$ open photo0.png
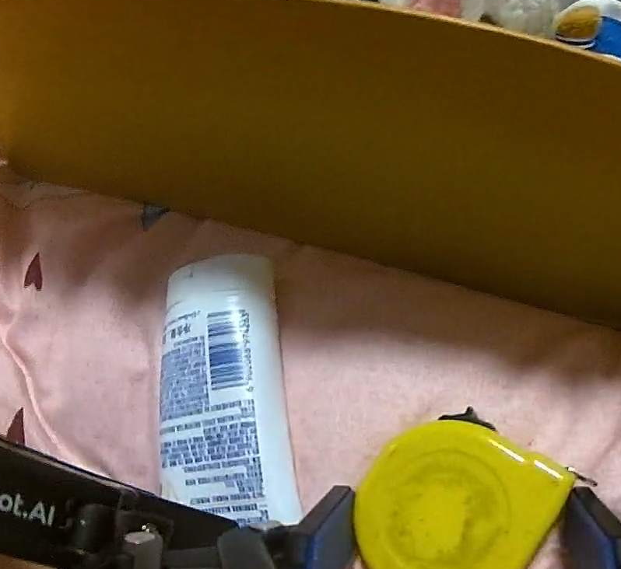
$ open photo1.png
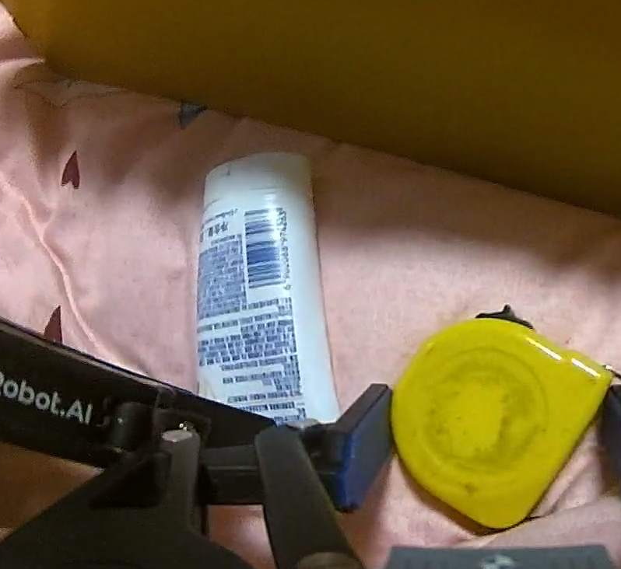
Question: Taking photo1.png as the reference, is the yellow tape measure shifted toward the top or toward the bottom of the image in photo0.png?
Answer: toward the bottom

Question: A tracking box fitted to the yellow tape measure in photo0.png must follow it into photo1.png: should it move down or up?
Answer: up

